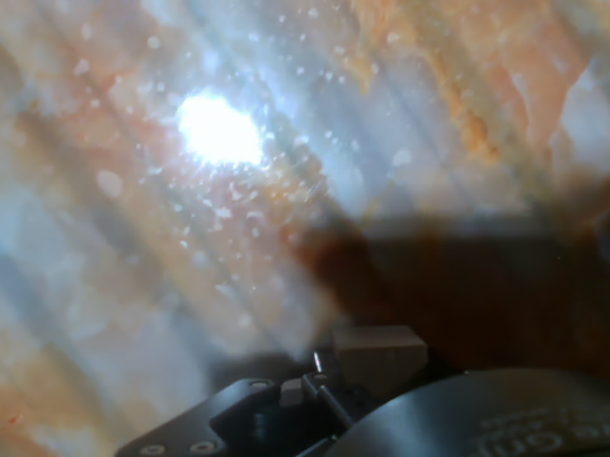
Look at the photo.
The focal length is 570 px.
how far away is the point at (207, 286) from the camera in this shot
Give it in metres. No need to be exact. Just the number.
0.21
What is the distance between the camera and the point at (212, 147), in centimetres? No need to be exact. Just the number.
21
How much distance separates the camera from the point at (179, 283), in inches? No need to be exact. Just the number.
8
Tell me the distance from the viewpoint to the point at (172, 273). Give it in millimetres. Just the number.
213
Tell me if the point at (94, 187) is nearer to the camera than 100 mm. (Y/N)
N
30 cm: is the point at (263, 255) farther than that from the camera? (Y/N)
N
